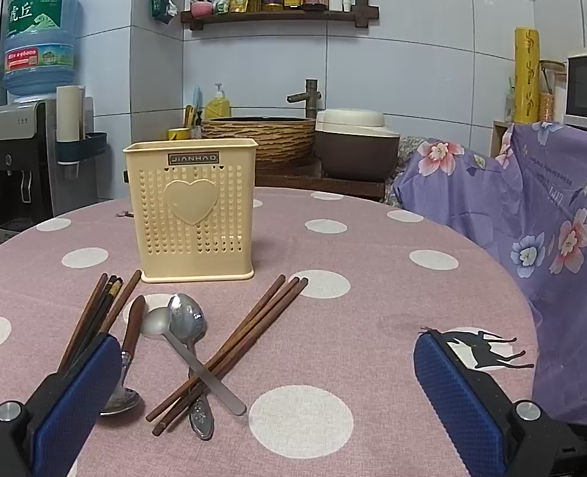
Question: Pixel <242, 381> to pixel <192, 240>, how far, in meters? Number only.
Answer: 0.185

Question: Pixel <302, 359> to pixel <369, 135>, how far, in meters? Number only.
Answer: 0.723

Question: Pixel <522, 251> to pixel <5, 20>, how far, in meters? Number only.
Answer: 1.884

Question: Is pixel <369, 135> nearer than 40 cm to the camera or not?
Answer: Nope

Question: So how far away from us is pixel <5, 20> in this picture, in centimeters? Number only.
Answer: 82.3

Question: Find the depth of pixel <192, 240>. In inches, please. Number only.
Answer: 15.5

